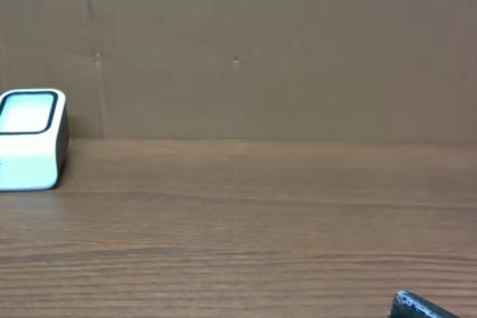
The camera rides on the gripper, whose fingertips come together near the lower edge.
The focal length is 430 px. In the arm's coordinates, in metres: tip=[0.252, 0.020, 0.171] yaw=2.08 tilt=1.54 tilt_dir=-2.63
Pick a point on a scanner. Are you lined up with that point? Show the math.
Scanner: pixel (24, 140)
Going straight down, the gripper lands: below the picture
Gap right in the picture ≈ -0.180 m
Gap up in the picture ≈ 0.380 m
Picture right, in the arm's axes = (cos(yaw), sin(yaw)) = (cos(2.08), sin(2.08)) = (-0.487, 0.873)
Picture up, in the arm's axes = (-sin(yaw), cos(yaw)) = (-0.873, -0.487)
Move = gap right · picture right + gap up · picture up = -0.180 · (-0.487, 0.873) + 0.380 · (-0.873, -0.487) = (-0.244, -0.342) m
New position = tip + move = (0.252, 0.020) + (-0.244, -0.342) = (0.008, -0.322) m
Length of the move = √((-0.244)² + (-0.342)²) = 0.420 m
Lined up (within 0.02 m)? 0.420 ≥ 0.02, so no
